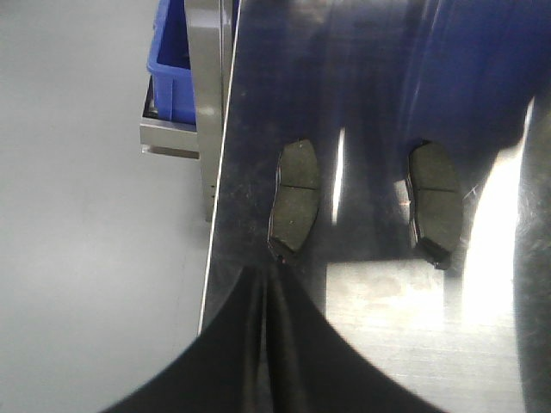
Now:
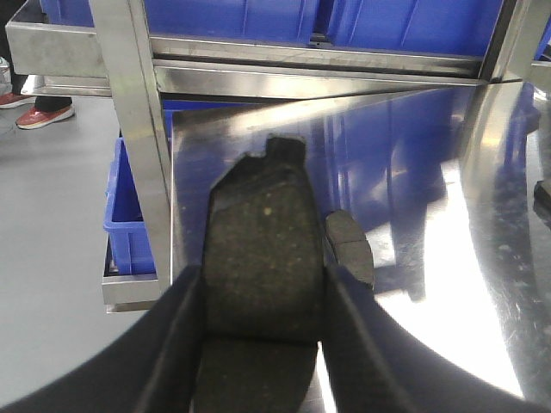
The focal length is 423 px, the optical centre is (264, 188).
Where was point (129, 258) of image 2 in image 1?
[171, 104]
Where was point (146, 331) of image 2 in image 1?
on the gripper
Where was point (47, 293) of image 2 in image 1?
[87, 111]
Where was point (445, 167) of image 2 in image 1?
out of view
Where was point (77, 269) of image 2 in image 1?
[117, 92]
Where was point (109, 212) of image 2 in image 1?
[155, 49]
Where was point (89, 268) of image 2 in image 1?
[130, 93]
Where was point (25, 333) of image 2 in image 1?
[64, 146]
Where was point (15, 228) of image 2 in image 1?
[57, 33]
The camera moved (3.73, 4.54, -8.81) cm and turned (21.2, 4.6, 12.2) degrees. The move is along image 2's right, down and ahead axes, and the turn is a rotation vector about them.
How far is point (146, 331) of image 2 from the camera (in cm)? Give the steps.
Same point in image 1: it moves with the camera, so can't triangulate
Estimated depth ≈ 8.5 cm
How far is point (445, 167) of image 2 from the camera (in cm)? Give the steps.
Same point in image 1: out of view, so can't triangulate
Estimated depth ≈ 52.9 cm
